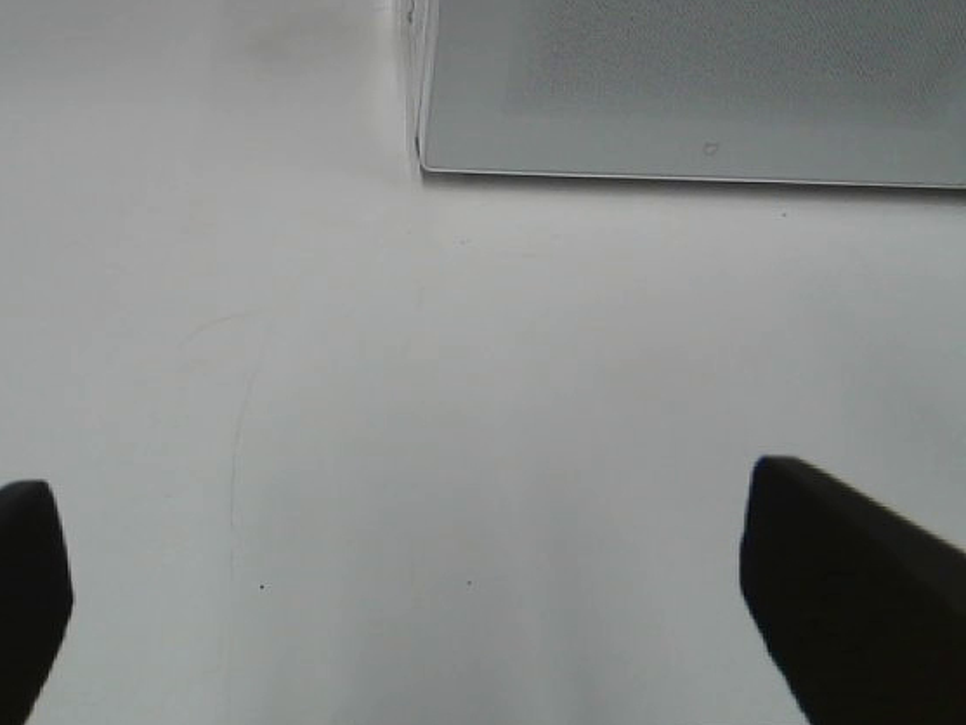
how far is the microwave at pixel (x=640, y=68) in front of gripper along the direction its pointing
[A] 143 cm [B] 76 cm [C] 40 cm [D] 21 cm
[C] 40 cm
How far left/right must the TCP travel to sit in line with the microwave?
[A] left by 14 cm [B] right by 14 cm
[B] right by 14 cm
